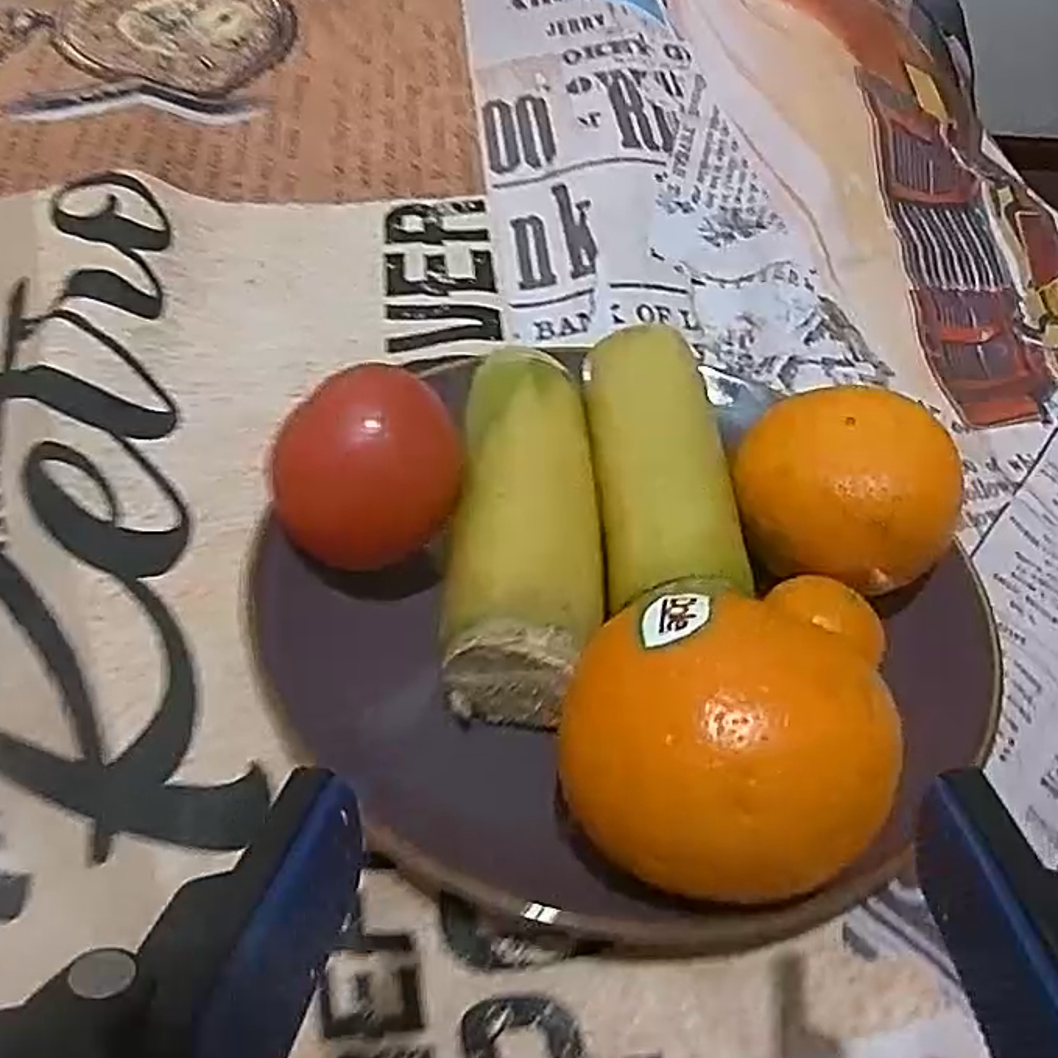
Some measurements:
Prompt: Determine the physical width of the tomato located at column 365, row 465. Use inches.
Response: 1.8 in.

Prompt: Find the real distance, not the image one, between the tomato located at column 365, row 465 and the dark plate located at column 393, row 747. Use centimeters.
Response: 6.4 cm.

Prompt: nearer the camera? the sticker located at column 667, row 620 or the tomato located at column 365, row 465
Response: The sticker.

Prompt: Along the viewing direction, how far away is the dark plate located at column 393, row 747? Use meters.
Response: 0.199 m.

